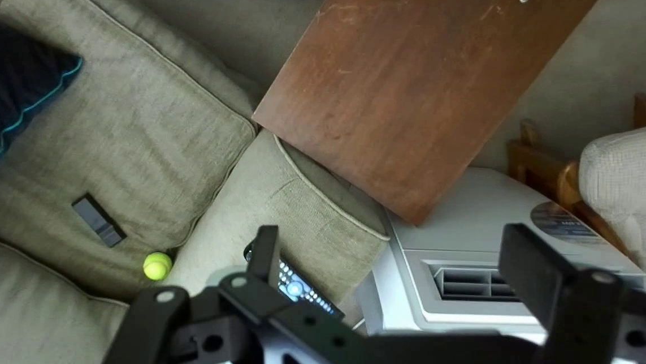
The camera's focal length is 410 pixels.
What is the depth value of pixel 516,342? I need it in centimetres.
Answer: 9.4
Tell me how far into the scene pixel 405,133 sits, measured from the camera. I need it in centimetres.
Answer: 80.4
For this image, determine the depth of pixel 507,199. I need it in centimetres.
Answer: 110.2
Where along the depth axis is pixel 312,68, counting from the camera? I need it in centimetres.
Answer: 75.9
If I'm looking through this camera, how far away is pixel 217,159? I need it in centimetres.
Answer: 93.9
